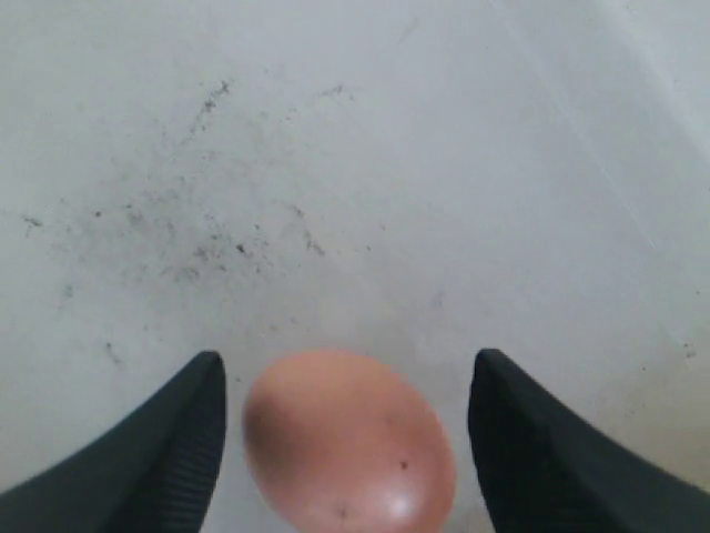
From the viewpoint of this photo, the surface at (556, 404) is 9.4 cm away.
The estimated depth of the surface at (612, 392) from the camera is 17.2 cm.
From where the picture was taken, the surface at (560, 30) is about 18.2 cm away.
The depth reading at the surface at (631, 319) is 17.6 cm.
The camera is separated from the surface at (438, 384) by 16.7 cm.
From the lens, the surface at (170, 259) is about 16.2 cm away.
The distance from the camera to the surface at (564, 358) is 17.2 cm.
